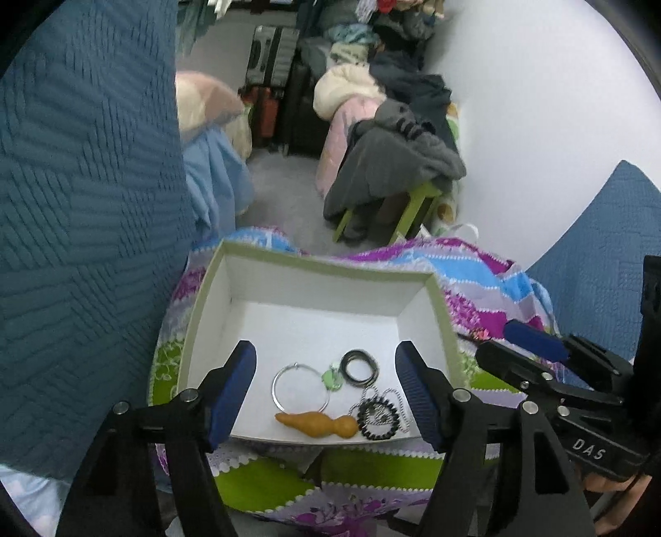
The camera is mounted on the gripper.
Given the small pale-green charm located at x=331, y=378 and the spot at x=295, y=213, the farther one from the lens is the spot at x=295, y=213.
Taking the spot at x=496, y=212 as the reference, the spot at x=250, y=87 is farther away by 0.443m.
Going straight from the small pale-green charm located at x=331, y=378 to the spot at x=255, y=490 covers 0.168m.
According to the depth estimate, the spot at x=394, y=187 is 0.732m from the camera.
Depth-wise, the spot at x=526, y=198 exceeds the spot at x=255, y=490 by 0.433m.
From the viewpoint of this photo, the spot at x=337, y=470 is 0.216m away.
